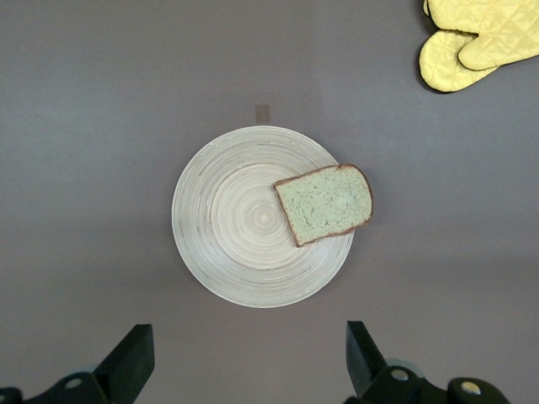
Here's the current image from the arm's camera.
How would you describe where the bread slice at (326,201) is, relative to the fingers, on all three gripper axes?
right: 3.8 in, up: 1.5 in and forward: 14.1 in

Does the end effector need a leftward or rightward shift to align with the plate at (232,237)?
left

Quick one: depth of the plate at (232,237)?
approximately 22.3 in

